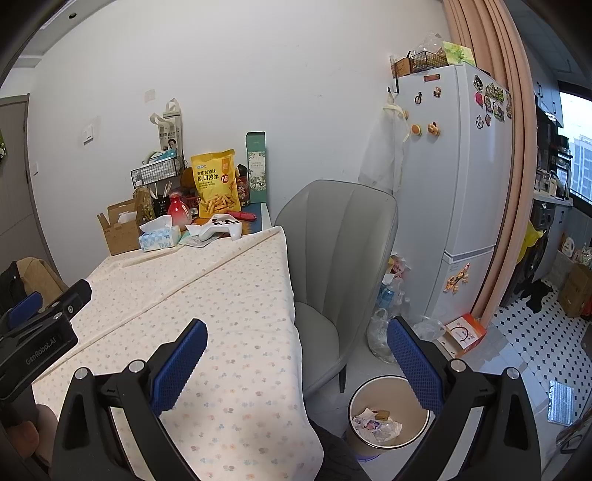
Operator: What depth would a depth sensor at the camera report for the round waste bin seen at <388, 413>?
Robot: Approximately 63.0 cm.
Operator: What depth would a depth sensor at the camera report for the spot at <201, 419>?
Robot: Approximately 22.6 cm.
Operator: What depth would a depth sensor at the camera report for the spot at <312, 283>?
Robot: Approximately 83.9 cm.
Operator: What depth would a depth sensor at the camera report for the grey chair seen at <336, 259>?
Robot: Approximately 73.5 cm.
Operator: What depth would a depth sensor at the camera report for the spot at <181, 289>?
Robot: Approximately 49.2 cm.
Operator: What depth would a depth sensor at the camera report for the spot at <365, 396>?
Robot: Approximately 60.1 cm.
